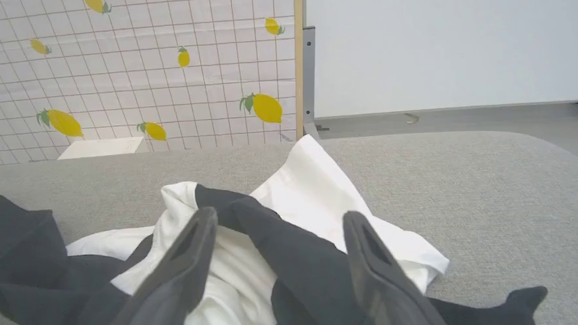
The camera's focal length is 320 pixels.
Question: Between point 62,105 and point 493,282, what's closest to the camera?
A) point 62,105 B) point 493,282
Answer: B

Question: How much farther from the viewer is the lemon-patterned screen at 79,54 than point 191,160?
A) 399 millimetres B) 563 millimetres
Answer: A

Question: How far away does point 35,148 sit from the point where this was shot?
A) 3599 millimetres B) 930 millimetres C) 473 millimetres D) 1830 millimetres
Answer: B

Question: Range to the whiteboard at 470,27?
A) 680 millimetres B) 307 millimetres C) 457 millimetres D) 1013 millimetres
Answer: D

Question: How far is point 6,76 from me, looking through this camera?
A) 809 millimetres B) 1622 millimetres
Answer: A

